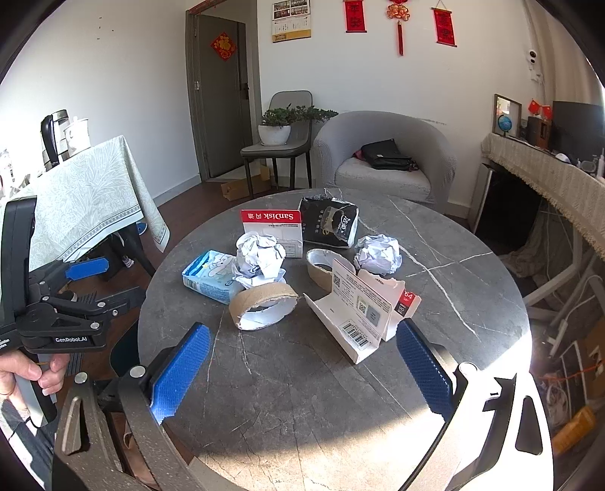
I want to know how far the torn white carton at (353, 313) is from the camera. Reply in plain English.
The torn white carton at (353, 313) sits about 19.6cm away.
Which of these is closer to the viewer: the round grey marble-patterned table at (340, 396) or the point at (462, 200)? Reply in plain English.
The round grey marble-patterned table at (340, 396), by the look of it.
Between the round grey marble-patterned table at (340, 396) and the point at (180, 124), what's the distance? Reply in plain English.
About 250.3cm apart.
distance camera the crumpled black foil bag at (329, 224)
Reply in plain English.
Somewhere near 27.4cm.
Depth to the red-and-white SanDisk card at (272, 230), please. Reply in plain English.
Around 28.8cm.
Compute the depth of the point at (422, 425) in camera coordinates. Reply in plain English.
Approximately 11.4cm.
